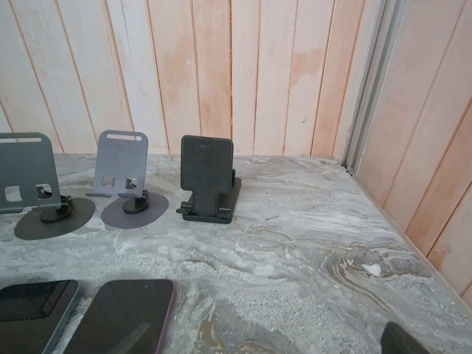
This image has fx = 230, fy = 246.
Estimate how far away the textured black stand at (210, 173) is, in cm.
29.7
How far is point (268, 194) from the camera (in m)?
0.405
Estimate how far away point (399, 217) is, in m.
0.409
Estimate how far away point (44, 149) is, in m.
0.268
